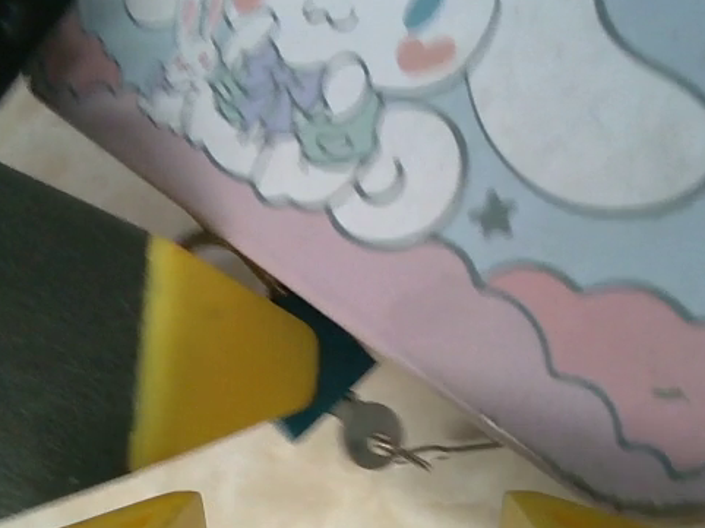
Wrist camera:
Work out whether pixel (125, 280) or pixel (82, 62) is the more distant one.

Out of pixel (125, 280) and pixel (82, 62), the one further from the camera is pixel (82, 62).

Which object lies further away from the lens, pixel (2, 249) or pixel (430, 448)?

Of pixel (2, 249) and pixel (430, 448), the camera is farther from pixel (430, 448).

What is the depth value of pixel (9, 484)?

Pixel (9, 484) sits 7.5 cm from the camera.

Going by depth from the camera, is pixel (129, 389) the nearer one relative to pixel (280, 296)? Return a boolean.

True

How much is the distance from pixel (125, 280) to pixel (2, 249)?

The actual distance between pixel (125, 280) and pixel (2, 249) is close to 1.7 cm.

